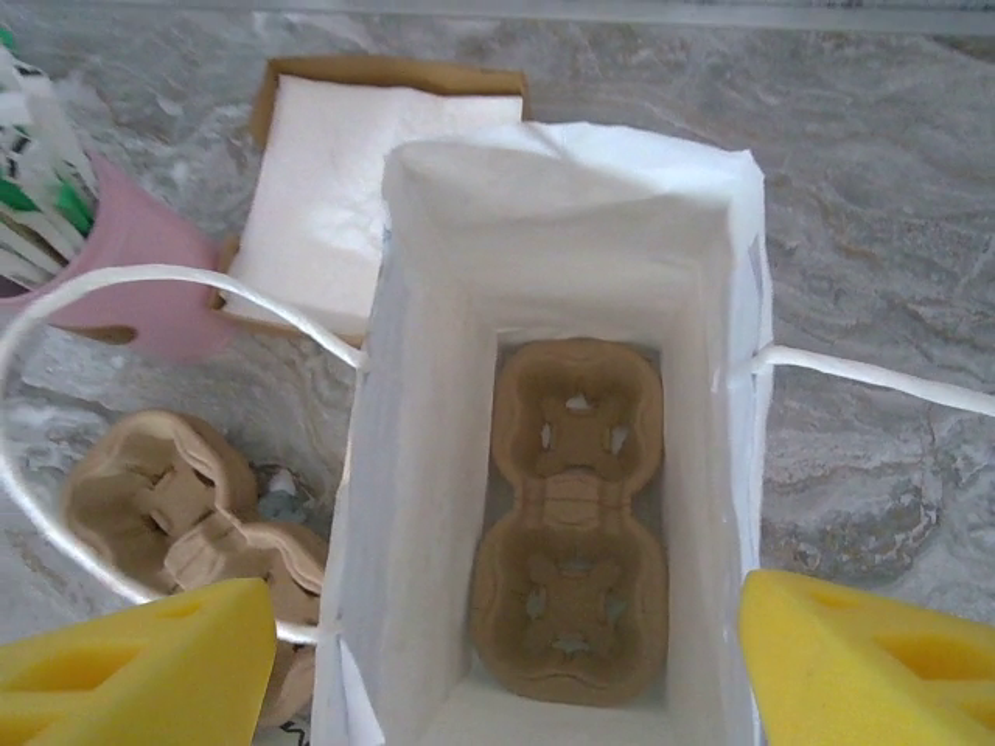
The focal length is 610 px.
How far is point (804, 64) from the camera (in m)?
0.470
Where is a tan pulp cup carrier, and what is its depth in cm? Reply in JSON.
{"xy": [568, 614], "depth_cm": 37.4}
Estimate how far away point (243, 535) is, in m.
0.379
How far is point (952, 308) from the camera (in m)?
0.417
